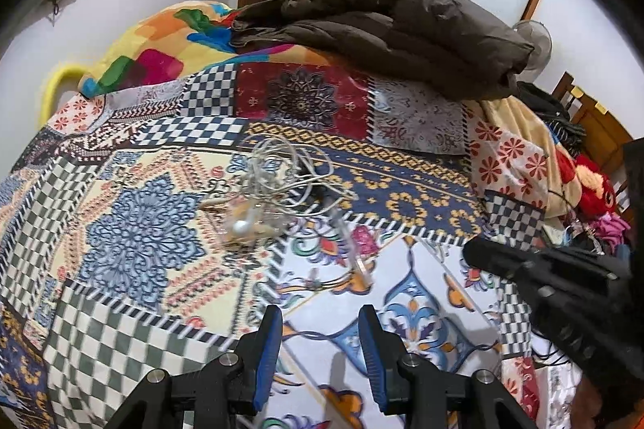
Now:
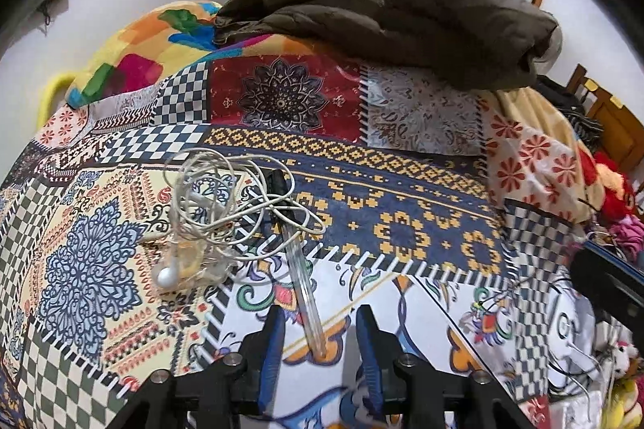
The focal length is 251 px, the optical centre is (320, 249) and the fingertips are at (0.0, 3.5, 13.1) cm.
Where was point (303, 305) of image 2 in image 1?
[343, 252]
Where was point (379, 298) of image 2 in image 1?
[394, 249]
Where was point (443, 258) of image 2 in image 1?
[437, 226]
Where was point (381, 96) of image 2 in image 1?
[386, 104]
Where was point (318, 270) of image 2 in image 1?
[350, 229]
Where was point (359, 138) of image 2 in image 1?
[365, 138]
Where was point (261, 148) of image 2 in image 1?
[295, 141]
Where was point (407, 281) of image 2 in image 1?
[412, 239]
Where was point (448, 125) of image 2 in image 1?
[439, 130]
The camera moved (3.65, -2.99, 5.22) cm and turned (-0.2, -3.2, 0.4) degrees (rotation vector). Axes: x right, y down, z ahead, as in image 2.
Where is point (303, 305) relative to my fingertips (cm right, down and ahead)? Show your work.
In image 1: (343, 252)
Lens distortion: small
Corrected for the turn = (343, 252) rotated by (0.2, 3.2, -0.4) degrees = (357, 251)
Disparity in x = 357 - 303 = 54 px
Pixels from centre = 357 - 320 = 37 px
Depth = (focal length * move right - pixels from centre * move ahead) / disparity = (251 * 3.65 - 37 * 5.22) / 54 = (916.15 - 193.14) / 54 = 723.01 / 54 = 13.4 cm
Right of the camera = (x - centre x) * depth / focal length = (303 - 320) * 13.4 / 251 = -0.9 cm
Down from the camera = (y - centre y) * depth / focal length = (305 - 249) * 13.4 / 251 = 3.0 cm
From the fingertips = (right, down, depth) - fingertips = (-0.9, 3.0, 13.4) - (0.0, 3.5, 13.1) = (-0.9, -0.5, 0.3) cm
Would closing now pinch that exact spot? yes
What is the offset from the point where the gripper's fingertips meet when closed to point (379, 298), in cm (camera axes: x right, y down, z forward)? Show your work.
In image 1: (394, 249)
Lens distortion: small
Corrected for the turn = (394, 249) rotated by (0.2, 3.2, -0.4) degrees = (410, 248)
Disparity in y = 248 - 298 = -50 px
Pixels from centre = 248 - 249 = -1 px
Depth = (focal length * move down - pixels from centre * move ahead) / disparity = (251 * (-2.99) - (-1) * 5.22) / (-50) = (-750.49 - (-5.22)) / (-50) = -745.27 / (-50) = 14.9 cm
Right of the camera = (x - centre x) * depth / focal length = (379 - 320) * 14.9 / 251 = 3.5 cm
Down from the camera = (y - centre y) * depth / focal length = (298 - 249) * 14.9 / 251 = 2.9 cm
From the fingertips = (right, down, depth) - fingertips = (3.5, 2.9, 14.9) - (0.0, 3.5, 13.1) = (3.5, -0.6, 1.8) cm
Would closing now pinch that exact spot? no
